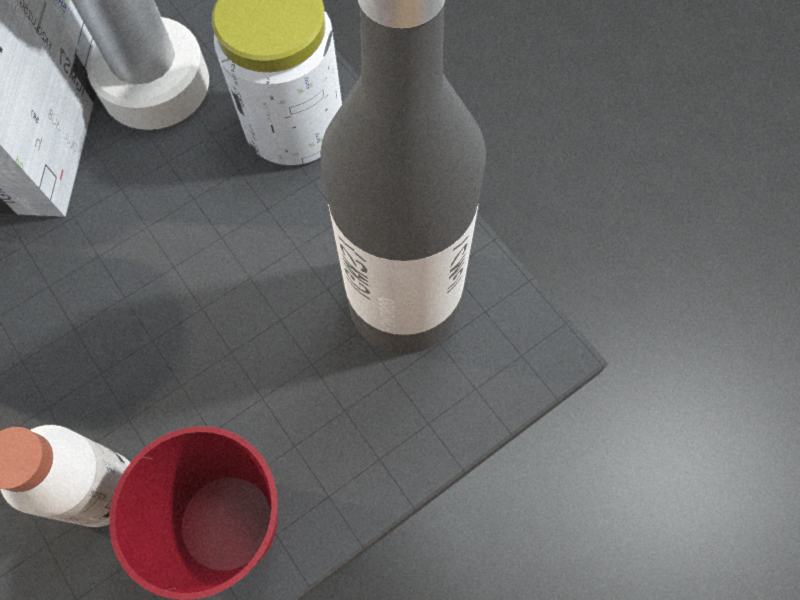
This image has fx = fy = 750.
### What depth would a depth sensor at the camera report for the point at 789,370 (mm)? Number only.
1354

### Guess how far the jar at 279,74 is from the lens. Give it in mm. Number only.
461

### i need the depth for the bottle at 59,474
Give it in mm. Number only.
382

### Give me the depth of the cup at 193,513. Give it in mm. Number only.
462

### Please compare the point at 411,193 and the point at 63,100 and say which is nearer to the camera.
point at 411,193

